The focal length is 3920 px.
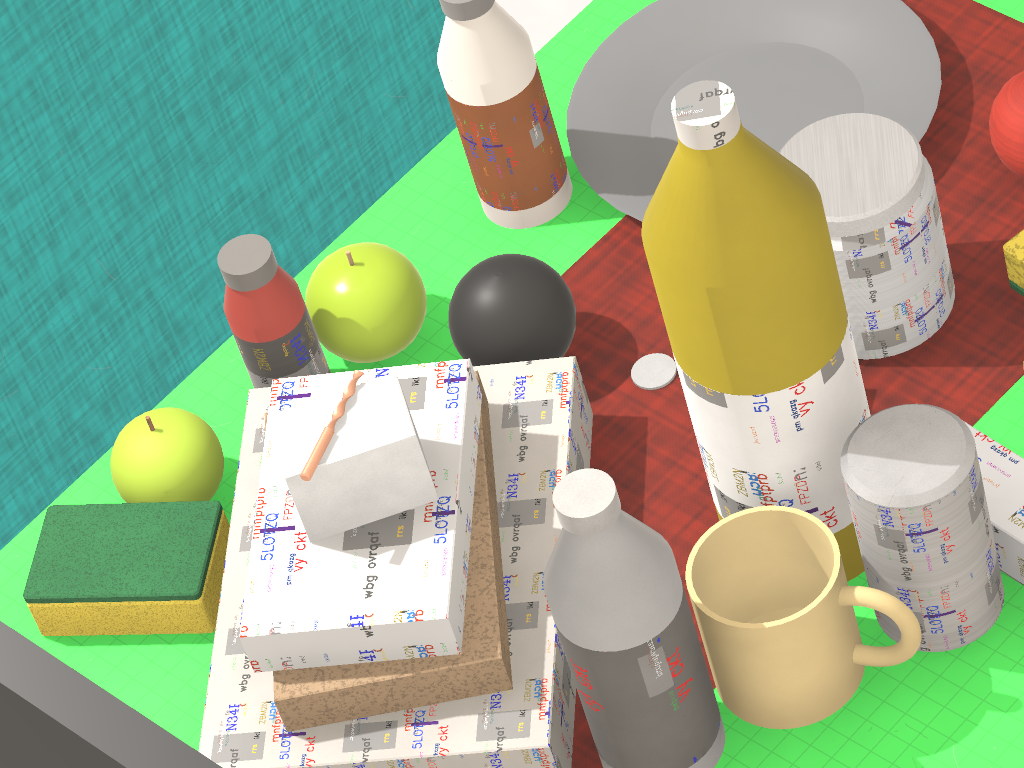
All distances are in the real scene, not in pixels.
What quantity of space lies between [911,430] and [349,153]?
2.911 ft

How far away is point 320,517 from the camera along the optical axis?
1950mm

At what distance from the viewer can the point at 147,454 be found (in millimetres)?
2101

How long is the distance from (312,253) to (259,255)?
25.16 inches

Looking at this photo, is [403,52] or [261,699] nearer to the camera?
[261,699]

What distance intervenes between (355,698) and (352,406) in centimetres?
14.5

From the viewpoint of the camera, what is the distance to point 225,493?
84.43 inches

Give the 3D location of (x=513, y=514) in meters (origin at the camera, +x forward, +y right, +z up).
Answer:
(2.023, 0.001, -0.067)

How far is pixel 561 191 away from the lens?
2227 mm

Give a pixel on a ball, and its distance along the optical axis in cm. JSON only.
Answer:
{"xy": [511, 311], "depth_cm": 210.2}

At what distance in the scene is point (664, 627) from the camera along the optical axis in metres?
1.861

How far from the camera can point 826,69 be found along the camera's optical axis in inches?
88.91

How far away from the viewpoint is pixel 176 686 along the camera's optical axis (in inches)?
81.10

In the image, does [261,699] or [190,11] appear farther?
[190,11]

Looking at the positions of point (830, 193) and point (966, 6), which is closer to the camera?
point (830, 193)

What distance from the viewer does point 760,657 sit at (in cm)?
191.3

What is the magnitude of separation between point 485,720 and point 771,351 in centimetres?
23.6

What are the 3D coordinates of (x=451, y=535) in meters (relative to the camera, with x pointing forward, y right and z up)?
(1.946, -0.030, -0.075)
